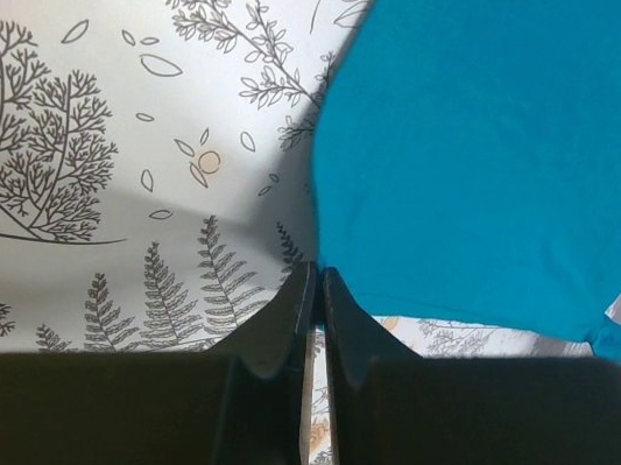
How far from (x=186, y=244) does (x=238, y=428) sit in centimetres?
11.5

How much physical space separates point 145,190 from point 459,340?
269 mm

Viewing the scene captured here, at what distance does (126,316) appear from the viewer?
5.81 inches

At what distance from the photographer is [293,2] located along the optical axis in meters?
0.132

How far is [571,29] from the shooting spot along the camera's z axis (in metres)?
0.227

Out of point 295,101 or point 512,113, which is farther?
point 512,113

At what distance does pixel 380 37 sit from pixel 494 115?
0.094 m

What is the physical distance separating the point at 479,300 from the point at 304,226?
0.186 metres

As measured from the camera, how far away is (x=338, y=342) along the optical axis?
8.5cm

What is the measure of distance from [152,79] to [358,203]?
0.098 metres

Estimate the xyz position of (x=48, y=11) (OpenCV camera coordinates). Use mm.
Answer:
(-57, -48, 99)

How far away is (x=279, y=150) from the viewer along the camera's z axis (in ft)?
0.504

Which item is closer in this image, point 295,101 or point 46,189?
point 46,189

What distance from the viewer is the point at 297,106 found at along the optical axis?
0.150 m

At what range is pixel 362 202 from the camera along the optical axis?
19.1 centimetres

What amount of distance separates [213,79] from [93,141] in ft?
0.119

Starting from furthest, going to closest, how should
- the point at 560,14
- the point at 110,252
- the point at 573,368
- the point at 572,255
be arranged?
the point at 572,255, the point at 560,14, the point at 110,252, the point at 573,368

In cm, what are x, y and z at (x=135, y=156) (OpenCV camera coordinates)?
(-4.8, -2.1, 12.5)

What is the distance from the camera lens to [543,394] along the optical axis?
0.031 meters

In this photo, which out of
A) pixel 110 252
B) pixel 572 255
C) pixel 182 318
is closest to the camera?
pixel 110 252

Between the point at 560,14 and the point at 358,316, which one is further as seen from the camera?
the point at 560,14

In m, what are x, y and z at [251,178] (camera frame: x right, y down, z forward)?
(-0.020, -0.018, 0.152)

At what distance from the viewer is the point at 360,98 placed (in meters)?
0.164
